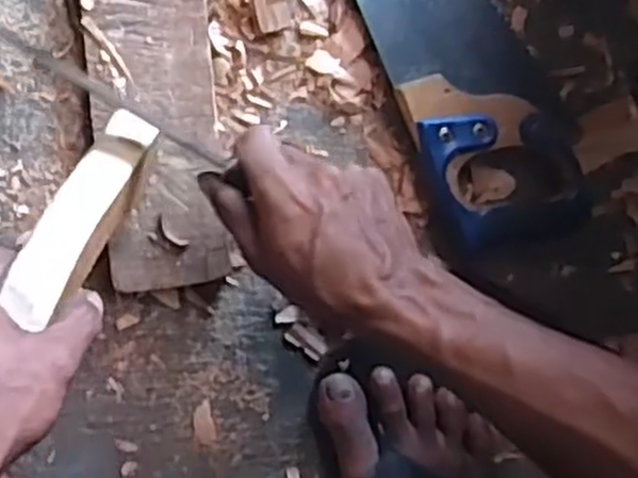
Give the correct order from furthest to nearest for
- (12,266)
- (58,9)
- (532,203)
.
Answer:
1. (532,203)
2. (58,9)
3. (12,266)

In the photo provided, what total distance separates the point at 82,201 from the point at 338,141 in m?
0.204

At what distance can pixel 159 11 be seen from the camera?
0.530m

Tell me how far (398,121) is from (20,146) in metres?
0.263

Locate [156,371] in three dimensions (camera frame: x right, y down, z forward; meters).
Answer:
(-0.114, 0.091, 0.579)

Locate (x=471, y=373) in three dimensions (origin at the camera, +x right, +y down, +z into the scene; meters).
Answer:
(0.077, 0.068, 0.435)

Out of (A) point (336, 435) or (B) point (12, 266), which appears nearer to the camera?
(B) point (12, 266)

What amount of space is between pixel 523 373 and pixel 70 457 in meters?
0.316

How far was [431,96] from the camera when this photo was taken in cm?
56.8

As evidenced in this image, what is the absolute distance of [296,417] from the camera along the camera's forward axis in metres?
0.597

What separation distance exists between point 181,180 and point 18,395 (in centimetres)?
19.7

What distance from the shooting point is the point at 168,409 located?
58.0cm

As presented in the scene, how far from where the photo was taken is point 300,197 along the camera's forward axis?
0.453 metres

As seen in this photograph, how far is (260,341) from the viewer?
0.589 m

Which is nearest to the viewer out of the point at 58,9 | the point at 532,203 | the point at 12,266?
the point at 12,266

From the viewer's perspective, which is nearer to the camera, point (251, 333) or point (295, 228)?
point (295, 228)

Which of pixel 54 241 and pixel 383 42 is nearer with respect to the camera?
pixel 54 241

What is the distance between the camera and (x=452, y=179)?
57.6cm

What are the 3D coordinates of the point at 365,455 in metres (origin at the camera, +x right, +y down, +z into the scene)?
(0.031, 0.144, 0.573)

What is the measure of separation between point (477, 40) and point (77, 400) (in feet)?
1.225

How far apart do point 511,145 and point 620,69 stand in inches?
4.83

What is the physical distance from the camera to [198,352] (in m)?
0.582

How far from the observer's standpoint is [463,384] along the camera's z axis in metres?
0.441
